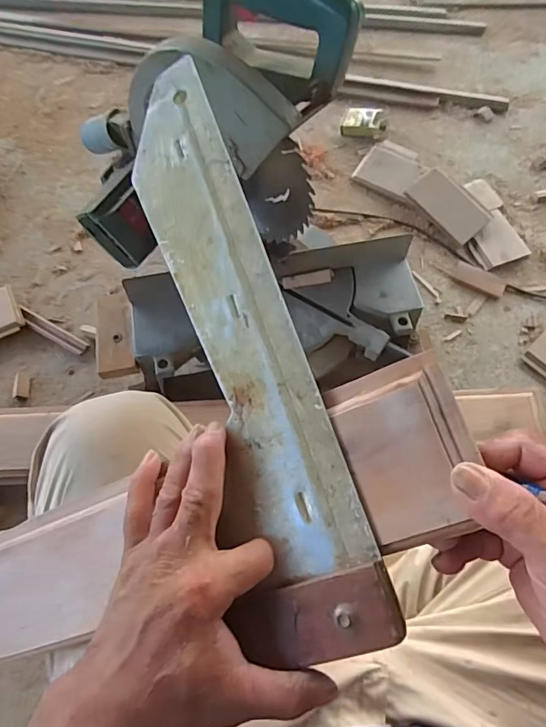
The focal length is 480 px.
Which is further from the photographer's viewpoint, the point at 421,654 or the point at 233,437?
the point at 421,654

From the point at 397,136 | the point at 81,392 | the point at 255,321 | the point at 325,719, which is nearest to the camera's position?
the point at 255,321

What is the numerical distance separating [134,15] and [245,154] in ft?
3.357

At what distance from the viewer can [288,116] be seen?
478mm

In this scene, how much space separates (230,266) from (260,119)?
23.7cm

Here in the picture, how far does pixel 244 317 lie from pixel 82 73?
1119 mm

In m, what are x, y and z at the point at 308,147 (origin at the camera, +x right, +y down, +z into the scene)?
(0.076, -0.463, 1.038)

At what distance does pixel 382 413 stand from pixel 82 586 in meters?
0.256

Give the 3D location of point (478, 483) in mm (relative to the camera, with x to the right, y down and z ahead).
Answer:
(106, 62, 250)

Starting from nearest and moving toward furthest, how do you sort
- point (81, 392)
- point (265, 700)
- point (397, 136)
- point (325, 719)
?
point (265, 700) < point (325, 719) < point (81, 392) < point (397, 136)

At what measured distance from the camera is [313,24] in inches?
18.81

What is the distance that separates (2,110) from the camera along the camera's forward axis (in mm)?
1090

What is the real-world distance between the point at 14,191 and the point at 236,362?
90.3cm

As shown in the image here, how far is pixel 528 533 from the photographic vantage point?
23.2 centimetres

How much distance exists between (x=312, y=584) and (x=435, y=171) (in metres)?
0.872

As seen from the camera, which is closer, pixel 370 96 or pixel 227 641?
pixel 227 641

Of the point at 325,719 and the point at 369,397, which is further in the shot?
the point at 325,719

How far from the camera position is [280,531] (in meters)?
0.298

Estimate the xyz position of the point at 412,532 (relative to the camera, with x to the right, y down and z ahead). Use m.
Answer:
(0.078, 0.094, 0.270)

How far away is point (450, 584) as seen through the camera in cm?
49.2

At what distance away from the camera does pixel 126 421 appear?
407mm

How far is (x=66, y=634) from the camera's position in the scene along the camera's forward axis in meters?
0.355

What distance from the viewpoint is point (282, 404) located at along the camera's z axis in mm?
309
